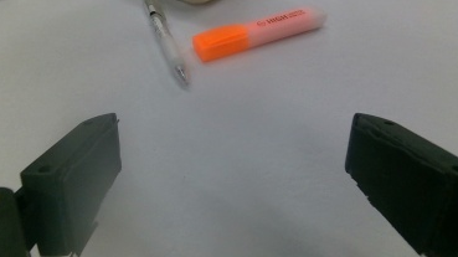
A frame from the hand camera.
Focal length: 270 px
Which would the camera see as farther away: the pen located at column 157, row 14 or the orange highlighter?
pen
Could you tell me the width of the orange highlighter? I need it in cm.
2.1
